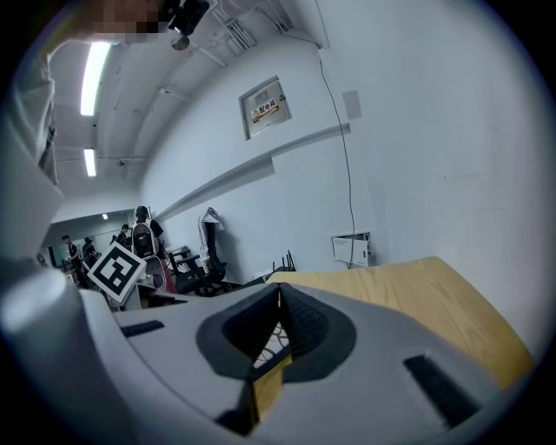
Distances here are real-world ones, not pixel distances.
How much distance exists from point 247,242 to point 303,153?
41.02 inches

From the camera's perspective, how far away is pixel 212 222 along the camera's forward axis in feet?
4.286

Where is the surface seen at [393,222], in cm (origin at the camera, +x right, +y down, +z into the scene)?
(73.1, 1.8, 68.7)

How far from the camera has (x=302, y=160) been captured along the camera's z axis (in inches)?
37.35

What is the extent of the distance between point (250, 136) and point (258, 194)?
0.556 meters

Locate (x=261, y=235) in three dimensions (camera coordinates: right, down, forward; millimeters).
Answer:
(-175, 160, 1307)

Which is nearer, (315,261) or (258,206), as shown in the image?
(315,261)

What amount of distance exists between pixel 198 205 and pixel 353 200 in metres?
1.878

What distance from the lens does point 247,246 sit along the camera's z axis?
1415mm

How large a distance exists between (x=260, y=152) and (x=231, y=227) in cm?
88.2

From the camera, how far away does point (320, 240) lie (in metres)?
1.004

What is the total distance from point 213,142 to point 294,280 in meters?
1.560

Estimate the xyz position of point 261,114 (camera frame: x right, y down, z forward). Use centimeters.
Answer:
(-15.9, -96.2, 100.9)

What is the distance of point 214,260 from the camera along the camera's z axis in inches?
52.93

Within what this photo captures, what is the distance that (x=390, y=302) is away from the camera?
0.206m

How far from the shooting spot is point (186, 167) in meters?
1.513

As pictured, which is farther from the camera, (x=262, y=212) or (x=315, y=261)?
(x=262, y=212)

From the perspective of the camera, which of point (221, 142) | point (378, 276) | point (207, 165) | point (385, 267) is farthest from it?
point (207, 165)

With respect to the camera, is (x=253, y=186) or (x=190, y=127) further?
(x=190, y=127)

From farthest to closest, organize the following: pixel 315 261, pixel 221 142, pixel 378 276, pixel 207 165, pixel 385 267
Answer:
pixel 207 165, pixel 221 142, pixel 315 261, pixel 385 267, pixel 378 276

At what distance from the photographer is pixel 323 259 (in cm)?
101.8

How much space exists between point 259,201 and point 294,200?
39.4cm

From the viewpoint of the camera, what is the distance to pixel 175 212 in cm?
207.3
